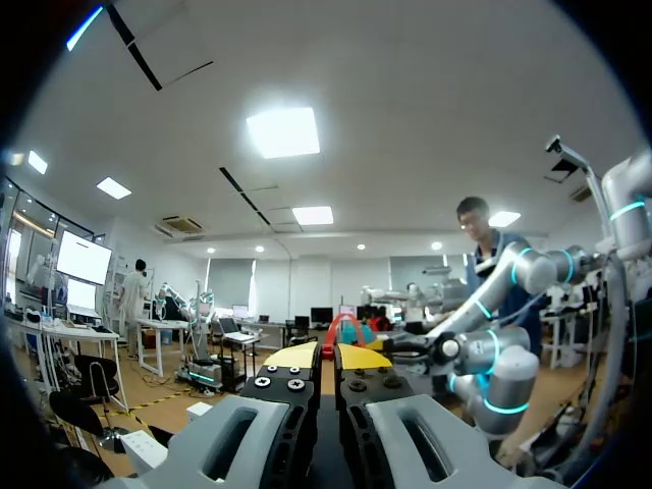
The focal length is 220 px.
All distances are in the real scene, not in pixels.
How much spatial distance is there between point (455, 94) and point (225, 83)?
1.82 meters

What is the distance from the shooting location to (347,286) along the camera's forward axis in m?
4.97

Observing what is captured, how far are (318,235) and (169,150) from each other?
9.869 feet

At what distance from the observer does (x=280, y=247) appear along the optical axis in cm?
466.9

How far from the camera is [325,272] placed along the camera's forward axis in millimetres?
5047

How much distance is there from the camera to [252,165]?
218.4 centimetres

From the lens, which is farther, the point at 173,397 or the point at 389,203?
the point at 389,203

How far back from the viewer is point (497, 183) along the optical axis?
2.33 m

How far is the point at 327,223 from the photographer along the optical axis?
375.5cm

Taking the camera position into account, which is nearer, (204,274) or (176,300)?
(176,300)

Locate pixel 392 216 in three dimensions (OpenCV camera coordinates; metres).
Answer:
(1.056, -0.609, 3.564)

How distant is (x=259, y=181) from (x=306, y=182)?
598 mm

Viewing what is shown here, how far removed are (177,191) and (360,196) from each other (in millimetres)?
2661

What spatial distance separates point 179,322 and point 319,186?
3126 mm

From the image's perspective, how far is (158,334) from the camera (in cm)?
203.6

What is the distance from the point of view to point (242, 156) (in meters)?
2.02

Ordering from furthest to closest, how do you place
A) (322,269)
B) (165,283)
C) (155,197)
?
1. (322,269)
2. (155,197)
3. (165,283)

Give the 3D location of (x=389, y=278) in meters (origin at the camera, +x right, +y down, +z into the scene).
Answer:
(1.403, 0.639, 5.022)

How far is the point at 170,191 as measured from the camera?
2407 millimetres

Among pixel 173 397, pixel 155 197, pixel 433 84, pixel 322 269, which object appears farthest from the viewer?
pixel 322 269

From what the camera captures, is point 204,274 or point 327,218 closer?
point 327,218

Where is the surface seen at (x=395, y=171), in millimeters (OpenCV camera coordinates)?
(768, -954, 2359)

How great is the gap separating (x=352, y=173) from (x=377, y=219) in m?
1.42
